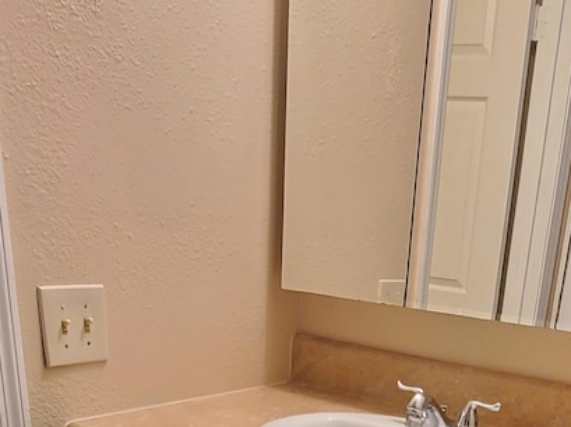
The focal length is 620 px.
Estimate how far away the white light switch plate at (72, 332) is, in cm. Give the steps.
Opposite edges: (71, 285), (71, 367)
Actual size ≈ 13.5 cm
Size in the image = 367 − 285 = 82 px
Depth = focal length × actual size / size in the image = 620 × 13.5 / 82 = 102.1 cm
